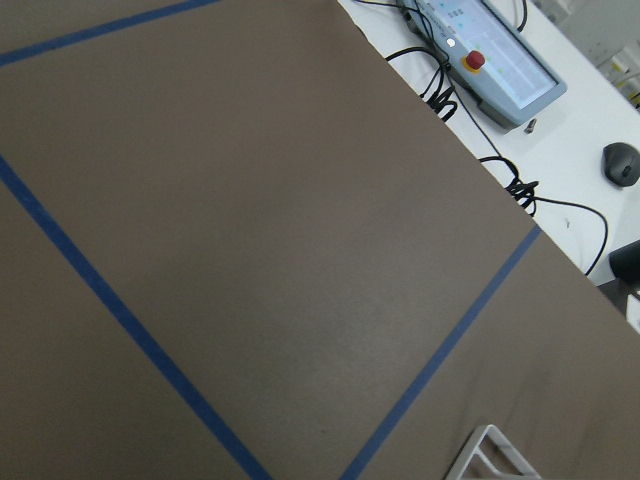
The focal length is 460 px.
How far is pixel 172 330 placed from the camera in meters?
0.313

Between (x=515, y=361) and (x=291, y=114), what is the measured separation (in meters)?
0.311

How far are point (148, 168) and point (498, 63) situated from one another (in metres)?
0.659

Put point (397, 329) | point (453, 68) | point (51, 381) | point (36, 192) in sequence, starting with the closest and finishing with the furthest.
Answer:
point (51, 381)
point (36, 192)
point (397, 329)
point (453, 68)

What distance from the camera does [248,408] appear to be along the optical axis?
0.312 metres

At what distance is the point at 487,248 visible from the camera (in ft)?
1.552

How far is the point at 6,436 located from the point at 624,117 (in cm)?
113.2

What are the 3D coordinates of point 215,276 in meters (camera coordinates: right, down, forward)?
(-0.078, 0.028, 0.342)

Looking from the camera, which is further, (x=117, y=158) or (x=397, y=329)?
(x=397, y=329)

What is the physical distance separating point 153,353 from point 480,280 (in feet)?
1.000

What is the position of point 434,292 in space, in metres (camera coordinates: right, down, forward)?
(0.103, 0.049, 0.420)

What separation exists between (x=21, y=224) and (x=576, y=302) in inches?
20.19

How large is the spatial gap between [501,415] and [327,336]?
17.0cm

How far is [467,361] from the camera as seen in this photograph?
0.402 m

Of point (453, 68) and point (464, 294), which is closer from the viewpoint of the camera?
point (464, 294)

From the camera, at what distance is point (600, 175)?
2.700 ft

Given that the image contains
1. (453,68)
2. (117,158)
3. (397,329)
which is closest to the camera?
(117,158)

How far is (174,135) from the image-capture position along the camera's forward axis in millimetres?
379

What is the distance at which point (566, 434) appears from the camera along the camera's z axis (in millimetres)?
412

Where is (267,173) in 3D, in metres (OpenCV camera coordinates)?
(-0.046, -0.056, 0.401)

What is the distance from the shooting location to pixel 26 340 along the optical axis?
27.6 cm

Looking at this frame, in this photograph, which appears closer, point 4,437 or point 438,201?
point 4,437

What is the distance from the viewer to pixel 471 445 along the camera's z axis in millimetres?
361
